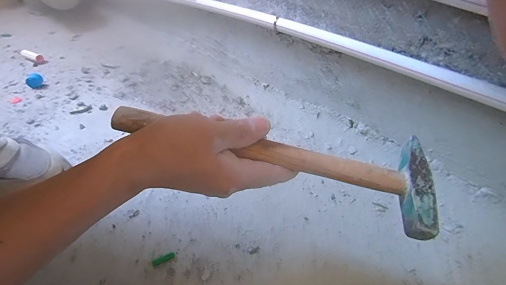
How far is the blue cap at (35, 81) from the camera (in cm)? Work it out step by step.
Edges: (25, 80), (43, 80)
True size across the view ~ 4.1 cm
Size in the image = 43 - 25 = 18 px
Focal length ~ 280 px
Depth = focal length * true size / size in the image = 280 * 4.1 / 18 = 63.8 cm
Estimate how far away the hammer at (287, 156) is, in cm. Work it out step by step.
Edges: (117, 108), (439, 226)
True size across the view ~ 33.1 cm
Size in the image = sqrt((439 - 117)**2 + (226 - 108)**2) = 343 px
Depth = focal length * true size / size in the image = 280 * 33.1 / 343 = 27.0 cm
